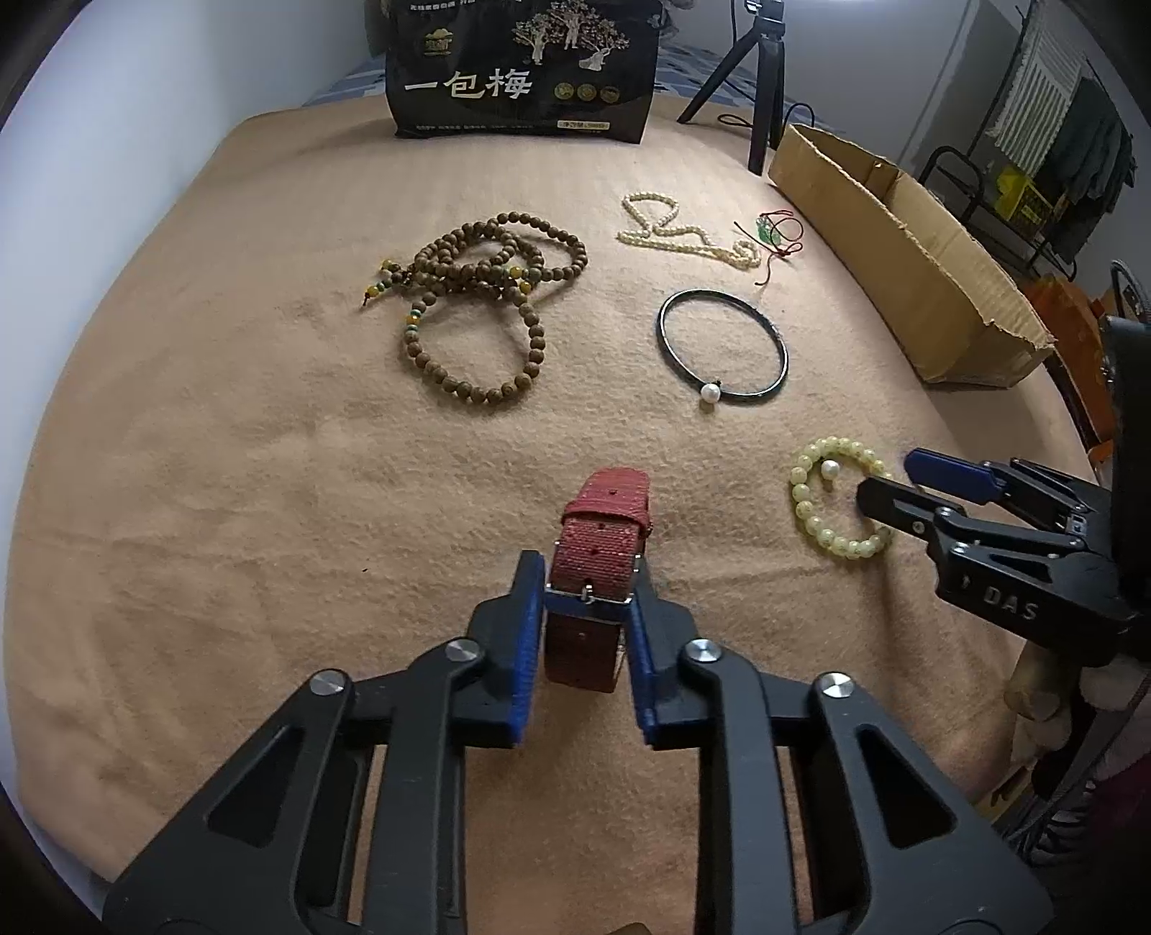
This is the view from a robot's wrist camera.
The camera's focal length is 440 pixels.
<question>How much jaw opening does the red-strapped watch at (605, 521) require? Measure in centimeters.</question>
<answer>I'd put it at 1.9 centimeters.</answer>
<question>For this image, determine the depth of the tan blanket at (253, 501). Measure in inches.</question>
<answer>Around 5.5 inches.</answer>
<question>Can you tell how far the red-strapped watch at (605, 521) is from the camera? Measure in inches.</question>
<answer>Depth: 4.1 inches.</answer>
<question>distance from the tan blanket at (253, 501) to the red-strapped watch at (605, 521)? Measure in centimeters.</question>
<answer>~13.9 centimeters</answer>
